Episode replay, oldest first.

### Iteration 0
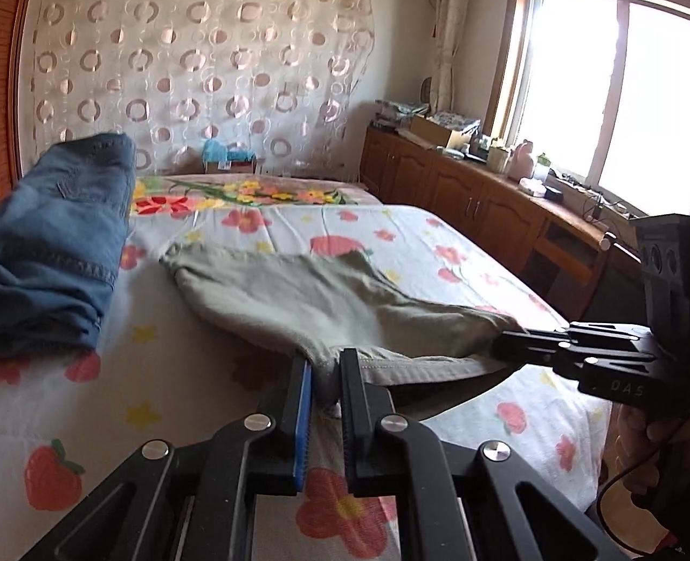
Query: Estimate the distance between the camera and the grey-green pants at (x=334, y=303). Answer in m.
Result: Close to 0.26 meters.
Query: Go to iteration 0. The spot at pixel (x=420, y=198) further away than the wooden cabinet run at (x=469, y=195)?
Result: yes
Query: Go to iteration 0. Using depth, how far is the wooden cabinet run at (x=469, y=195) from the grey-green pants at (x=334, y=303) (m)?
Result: Best guess: 1.46 meters.

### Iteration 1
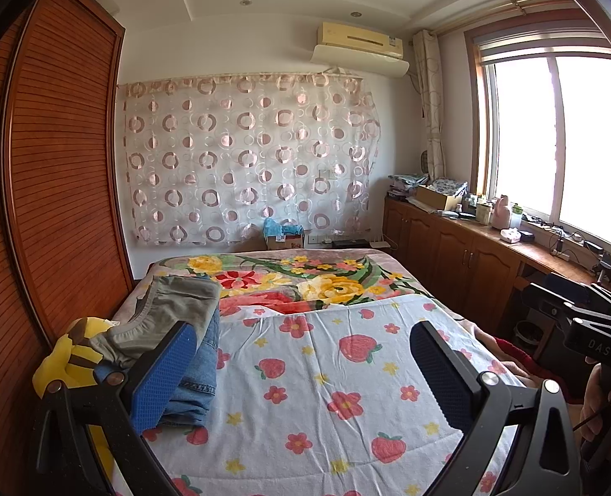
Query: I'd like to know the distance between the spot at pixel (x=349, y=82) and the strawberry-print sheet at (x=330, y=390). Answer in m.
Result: Somewhere around 2.20 meters.
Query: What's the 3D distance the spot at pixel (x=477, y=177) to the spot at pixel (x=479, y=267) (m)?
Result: About 0.75 meters, straight-line.
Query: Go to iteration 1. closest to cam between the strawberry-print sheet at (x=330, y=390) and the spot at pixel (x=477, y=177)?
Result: The strawberry-print sheet at (x=330, y=390) is the nearer one.
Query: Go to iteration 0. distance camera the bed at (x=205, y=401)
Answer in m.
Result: Somewhere near 0.20 meters.
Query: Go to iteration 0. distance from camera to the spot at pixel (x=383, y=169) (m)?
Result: Close to 2.03 meters.
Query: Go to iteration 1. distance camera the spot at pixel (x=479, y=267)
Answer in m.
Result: Depth: 1.27 meters.
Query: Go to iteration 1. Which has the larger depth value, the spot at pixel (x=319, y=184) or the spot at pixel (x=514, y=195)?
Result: The spot at pixel (x=319, y=184) is the farther one.
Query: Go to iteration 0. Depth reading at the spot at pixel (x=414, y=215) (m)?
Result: 0.57 meters.
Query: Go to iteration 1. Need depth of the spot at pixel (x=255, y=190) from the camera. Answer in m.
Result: Looks like 1.99 meters.
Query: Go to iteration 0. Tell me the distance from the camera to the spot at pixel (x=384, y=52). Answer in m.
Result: Estimated at 1.84 meters.
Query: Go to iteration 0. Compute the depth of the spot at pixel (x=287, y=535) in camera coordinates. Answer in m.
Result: Depth: 0.14 meters.
